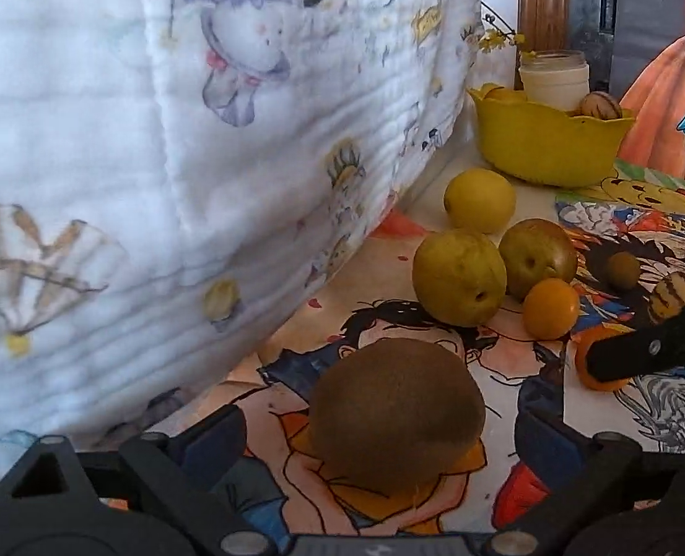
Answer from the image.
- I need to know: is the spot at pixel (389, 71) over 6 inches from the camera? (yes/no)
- yes
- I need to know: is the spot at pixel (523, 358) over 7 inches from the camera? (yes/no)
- yes
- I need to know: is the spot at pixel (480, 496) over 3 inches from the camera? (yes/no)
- yes
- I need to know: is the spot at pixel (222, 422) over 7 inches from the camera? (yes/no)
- no
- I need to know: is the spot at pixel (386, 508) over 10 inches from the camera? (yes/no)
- no
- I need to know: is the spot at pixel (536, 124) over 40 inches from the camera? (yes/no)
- no
